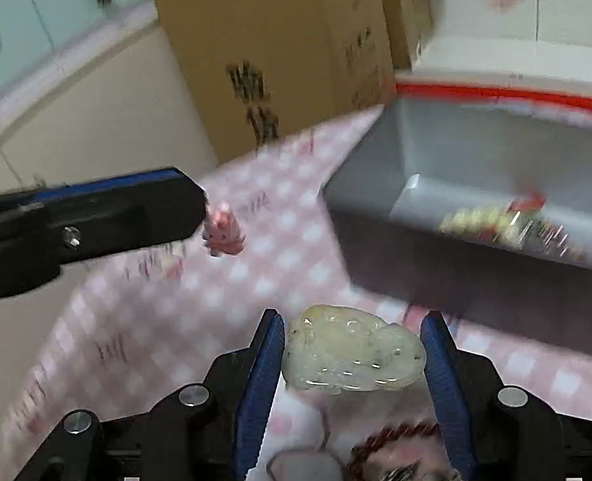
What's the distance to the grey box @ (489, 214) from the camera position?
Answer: Roughly 20.6 centimetres
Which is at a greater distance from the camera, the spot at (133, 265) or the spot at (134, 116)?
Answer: The spot at (134, 116)
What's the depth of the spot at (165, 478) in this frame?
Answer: Roughly 5.7 centimetres
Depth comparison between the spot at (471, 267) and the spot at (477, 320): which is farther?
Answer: The spot at (477, 320)
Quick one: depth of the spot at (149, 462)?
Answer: Roughly 6.0 centimetres
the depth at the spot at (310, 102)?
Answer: Roughly 82.9 centimetres
